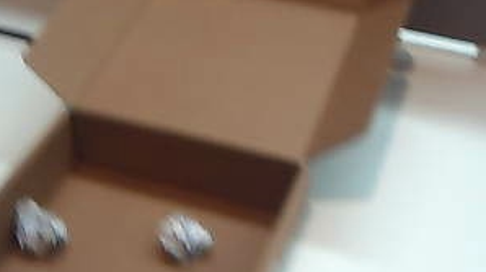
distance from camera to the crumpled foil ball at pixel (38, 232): 542 mm
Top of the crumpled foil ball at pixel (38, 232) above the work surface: 33 mm
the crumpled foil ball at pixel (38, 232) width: 45 mm
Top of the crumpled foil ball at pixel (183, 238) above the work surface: 26 mm
